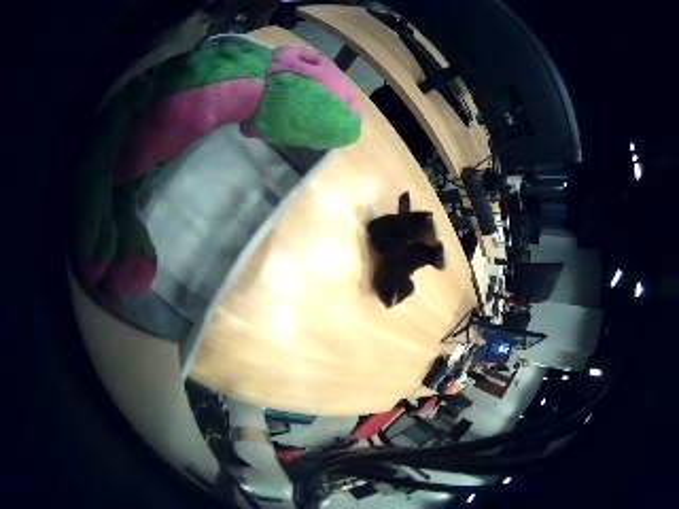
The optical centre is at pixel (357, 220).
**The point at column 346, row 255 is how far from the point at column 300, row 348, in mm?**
221

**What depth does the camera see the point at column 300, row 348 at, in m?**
0.27

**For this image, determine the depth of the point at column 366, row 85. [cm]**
67

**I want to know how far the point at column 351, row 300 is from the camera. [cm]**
32

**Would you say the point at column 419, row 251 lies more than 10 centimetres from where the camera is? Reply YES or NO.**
YES.

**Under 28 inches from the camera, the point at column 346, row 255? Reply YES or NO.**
YES.

